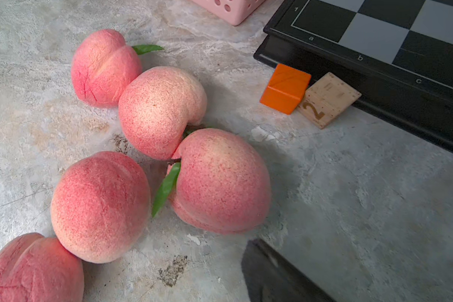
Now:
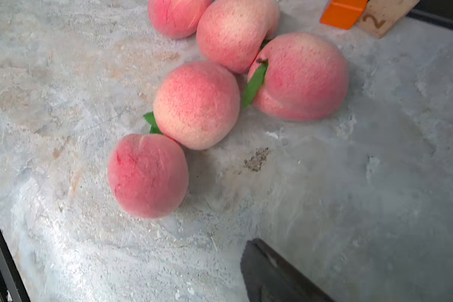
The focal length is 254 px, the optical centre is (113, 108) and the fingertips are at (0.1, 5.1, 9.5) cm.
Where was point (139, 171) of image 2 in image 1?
out of view
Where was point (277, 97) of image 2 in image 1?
[188, 209]
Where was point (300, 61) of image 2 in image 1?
[208, 176]
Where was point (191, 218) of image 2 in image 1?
out of view
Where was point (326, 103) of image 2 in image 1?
[240, 226]
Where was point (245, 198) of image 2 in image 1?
out of view
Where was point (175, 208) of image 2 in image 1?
out of view
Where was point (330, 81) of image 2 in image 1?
[241, 205]
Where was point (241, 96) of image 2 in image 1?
[152, 202]
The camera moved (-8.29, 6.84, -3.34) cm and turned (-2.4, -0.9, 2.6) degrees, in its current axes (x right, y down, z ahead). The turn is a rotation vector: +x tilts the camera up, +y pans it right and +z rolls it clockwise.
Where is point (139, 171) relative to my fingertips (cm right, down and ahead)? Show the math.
Same point in image 1: out of view, so can't triangulate
Depth ≈ 19.6 cm
Right of the camera ≈ 2.0 cm
Down from the camera ≈ 4.5 cm
Offset = (right, down, depth) − fingertips = (2.0, 4.5, 19.6) − (0.1, 5.1, 9.5) = (1.9, -0.6, 10.1) cm
Between the fingers? no
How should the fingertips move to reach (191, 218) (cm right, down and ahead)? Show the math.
Same point in image 1: out of view, so can't triangulate
Depth ≈ 24.4 cm
Right of the camera ≈ 7.4 cm
Down from the camera ≈ 9.8 cm
Offset = (right, down, depth) − fingertips = (7.4, 9.8, 24.4) − (0.1, 5.1, 9.5) = (7.3, 4.7, 14.9) cm
Between the fingers? no
